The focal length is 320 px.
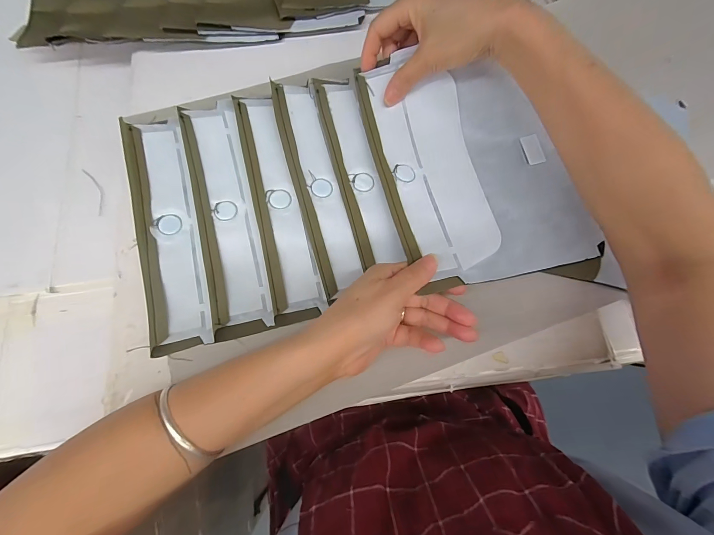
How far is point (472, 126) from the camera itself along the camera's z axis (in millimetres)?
337

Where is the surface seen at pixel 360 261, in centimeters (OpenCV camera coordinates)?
(0.3, -0.7, 31.3)

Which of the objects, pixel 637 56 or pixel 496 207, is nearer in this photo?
pixel 496 207

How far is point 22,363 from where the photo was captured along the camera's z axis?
31.2 centimetres

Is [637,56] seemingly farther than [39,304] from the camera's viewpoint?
Yes

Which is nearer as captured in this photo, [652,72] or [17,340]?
[17,340]

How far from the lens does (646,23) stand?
415mm

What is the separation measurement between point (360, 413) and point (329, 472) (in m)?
0.144

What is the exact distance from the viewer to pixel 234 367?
231mm

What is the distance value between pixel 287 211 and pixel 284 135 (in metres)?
0.084

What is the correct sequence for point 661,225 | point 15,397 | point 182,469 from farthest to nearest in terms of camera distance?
point 15,397 → point 661,225 → point 182,469

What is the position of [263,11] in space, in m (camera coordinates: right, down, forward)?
(-0.113, -0.309, 0.384)

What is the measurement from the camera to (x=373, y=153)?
334 mm

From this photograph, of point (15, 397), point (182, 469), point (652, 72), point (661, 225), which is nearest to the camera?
point (182, 469)

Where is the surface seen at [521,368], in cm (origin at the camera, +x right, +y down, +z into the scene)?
(15.1, 9.2, 29.2)

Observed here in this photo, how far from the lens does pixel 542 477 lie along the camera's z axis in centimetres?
22.7

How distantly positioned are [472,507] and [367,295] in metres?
0.161

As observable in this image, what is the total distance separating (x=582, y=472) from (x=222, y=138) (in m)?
0.431

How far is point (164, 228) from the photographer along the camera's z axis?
0.319 metres

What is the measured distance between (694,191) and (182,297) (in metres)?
0.414

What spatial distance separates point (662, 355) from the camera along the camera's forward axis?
239 millimetres

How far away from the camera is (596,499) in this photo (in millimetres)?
201

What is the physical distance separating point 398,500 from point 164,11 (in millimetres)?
567
